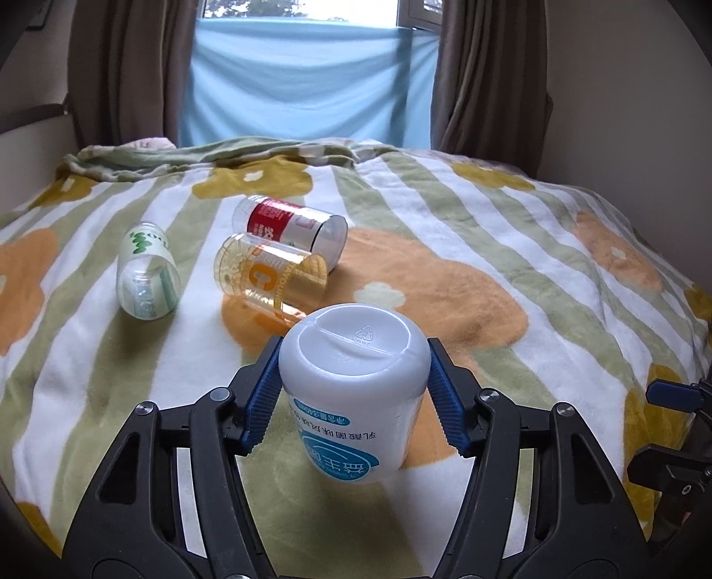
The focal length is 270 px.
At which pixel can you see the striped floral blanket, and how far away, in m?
(512, 250), 0.354 m

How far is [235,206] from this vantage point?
1.297ft

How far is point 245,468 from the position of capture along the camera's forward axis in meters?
0.110

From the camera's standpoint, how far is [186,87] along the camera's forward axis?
2.353 feet

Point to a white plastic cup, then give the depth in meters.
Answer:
(356,379), 0.084 meters

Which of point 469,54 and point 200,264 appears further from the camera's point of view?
point 469,54

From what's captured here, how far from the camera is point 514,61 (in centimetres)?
79.8

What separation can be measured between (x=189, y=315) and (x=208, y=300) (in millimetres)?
25

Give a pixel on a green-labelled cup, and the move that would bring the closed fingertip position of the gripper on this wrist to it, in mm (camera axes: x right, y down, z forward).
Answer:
(147, 276), offset (-168, -32, 46)

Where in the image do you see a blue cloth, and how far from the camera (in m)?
(307, 85), 0.896 m

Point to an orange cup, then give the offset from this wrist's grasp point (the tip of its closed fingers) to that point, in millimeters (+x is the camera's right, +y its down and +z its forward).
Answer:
(272, 276), offset (-57, -32, 53)

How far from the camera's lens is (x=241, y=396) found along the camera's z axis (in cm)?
7.6

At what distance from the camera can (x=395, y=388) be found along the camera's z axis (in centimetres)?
8.6

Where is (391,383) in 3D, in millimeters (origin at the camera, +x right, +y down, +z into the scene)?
(12, 37, 86)

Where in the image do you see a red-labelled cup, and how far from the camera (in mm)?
[294,227], 250 mm

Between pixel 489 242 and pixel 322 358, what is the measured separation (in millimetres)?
352

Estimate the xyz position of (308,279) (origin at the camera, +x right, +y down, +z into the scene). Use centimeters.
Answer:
(-3.6, 0.4, 20.6)

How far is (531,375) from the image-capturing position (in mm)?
170

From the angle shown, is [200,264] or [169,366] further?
[200,264]

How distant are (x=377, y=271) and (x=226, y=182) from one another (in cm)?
37.6

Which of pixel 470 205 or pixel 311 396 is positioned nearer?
pixel 311 396

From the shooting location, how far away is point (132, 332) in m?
0.173

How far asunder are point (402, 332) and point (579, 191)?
31.16 inches
